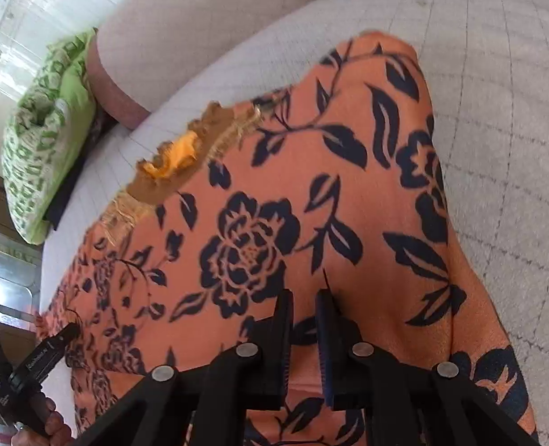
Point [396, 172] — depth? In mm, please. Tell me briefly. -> Looking through the camera, point [396, 172] is about 106 mm away.
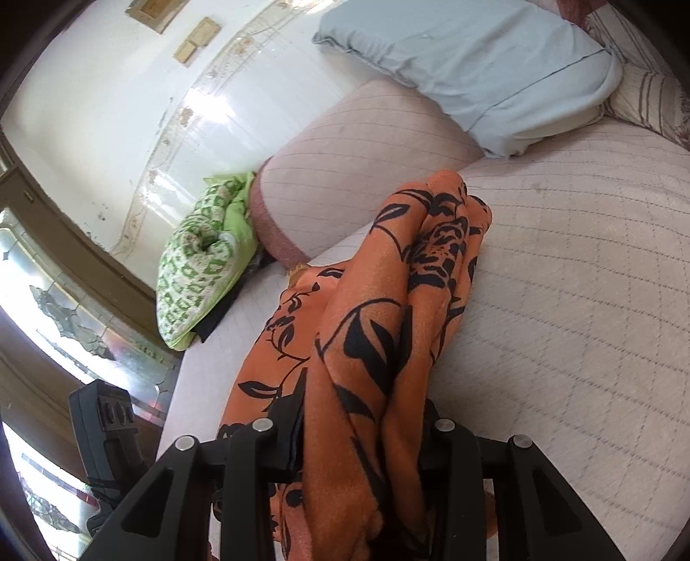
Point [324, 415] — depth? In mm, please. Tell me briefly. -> Looking through the camera, point [324, 415] is about 74 mm away.
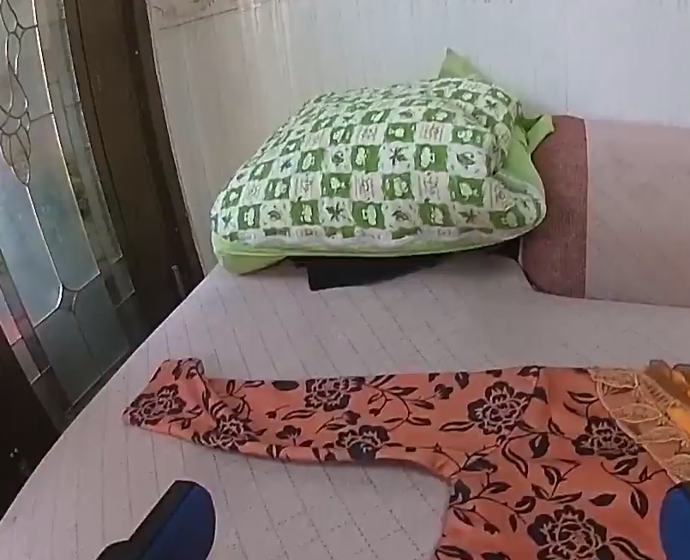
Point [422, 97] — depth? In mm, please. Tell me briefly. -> Looking through the camera, point [422, 97] is about 764 mm away.
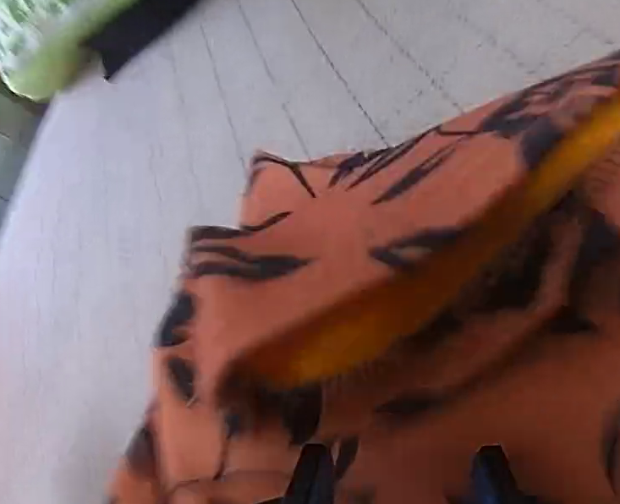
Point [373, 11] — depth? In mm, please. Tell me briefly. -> Looking through the camera, point [373, 11] is about 278 mm away.
